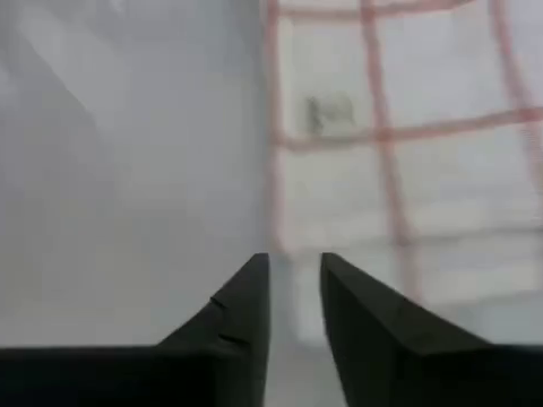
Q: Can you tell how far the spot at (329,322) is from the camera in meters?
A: 0.094 m
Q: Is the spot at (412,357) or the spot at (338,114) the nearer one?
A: the spot at (412,357)
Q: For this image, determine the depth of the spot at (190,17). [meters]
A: 0.220 m
